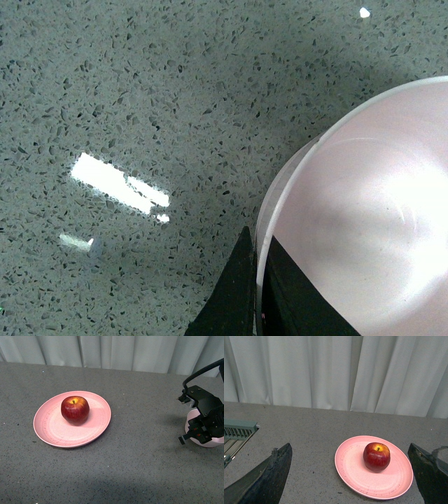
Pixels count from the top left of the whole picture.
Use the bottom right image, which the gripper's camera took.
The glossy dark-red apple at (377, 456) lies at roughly 14.8 inches from the camera.
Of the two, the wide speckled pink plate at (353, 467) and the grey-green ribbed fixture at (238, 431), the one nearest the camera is the wide speckled pink plate.
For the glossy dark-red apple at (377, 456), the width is 2.9 inches.
